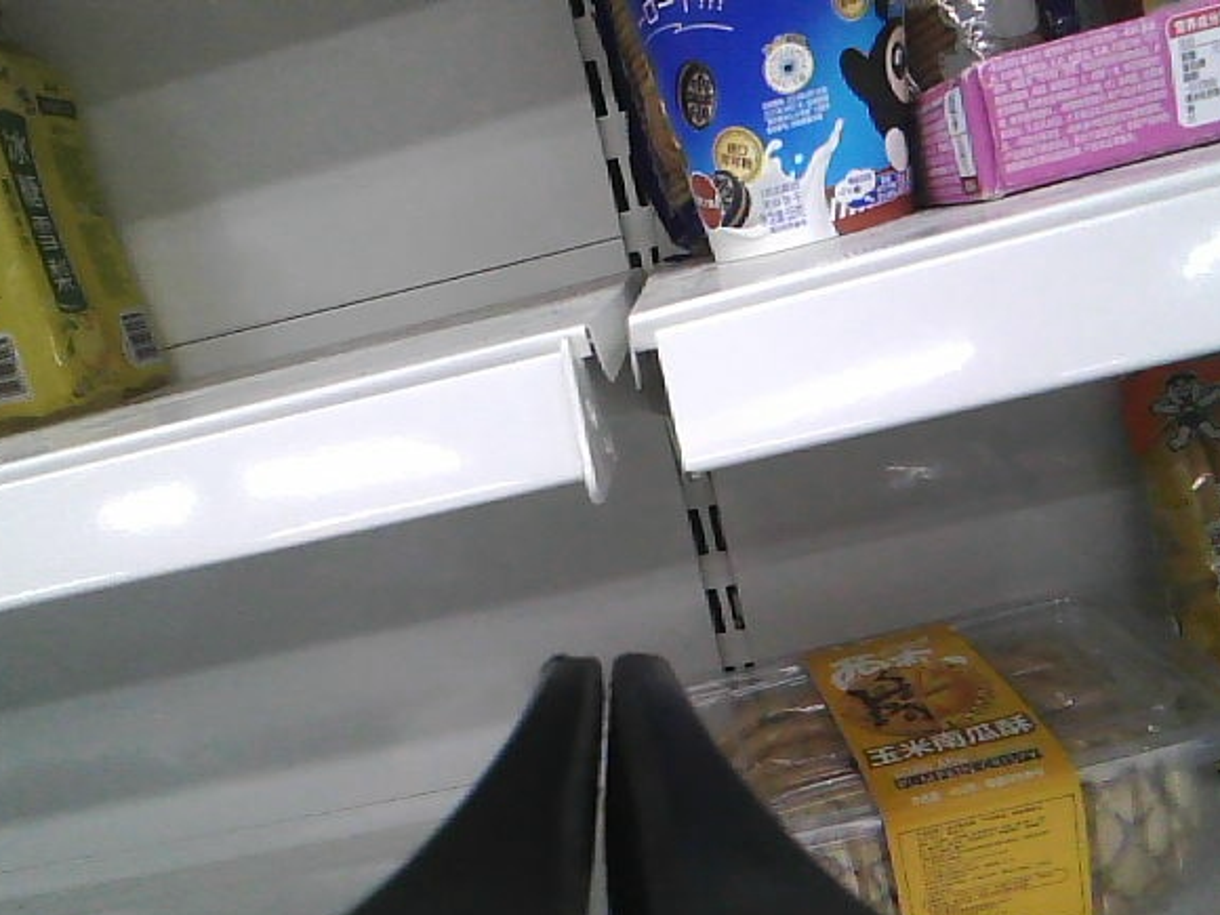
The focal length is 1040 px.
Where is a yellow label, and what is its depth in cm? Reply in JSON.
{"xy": [974, 787], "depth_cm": 37.8}
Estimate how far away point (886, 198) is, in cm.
31.4
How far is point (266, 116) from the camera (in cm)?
54.9
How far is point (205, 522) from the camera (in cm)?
22.8
